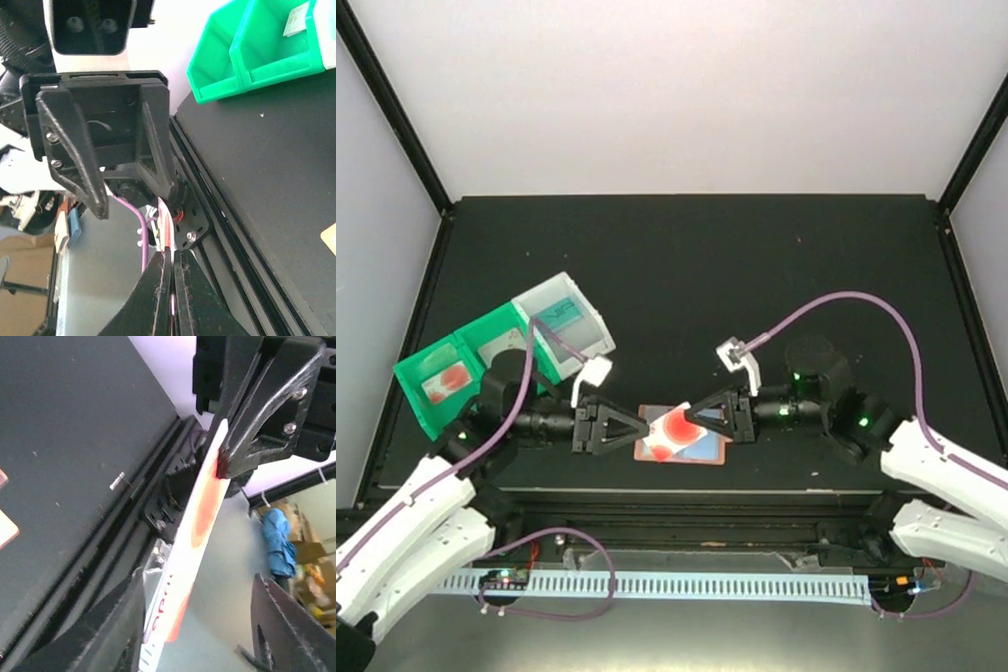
Question: How far is the red circle at pixel 207,497 beyond where the jaws currently end, along the gripper axis? [cm] Just the number.
Answer: 4.1

Question: What lateral correction lines the TCP up with the red circle at pixel 207,497? [cm] Just the number. Use signs: + is left.
Answer: -0.3

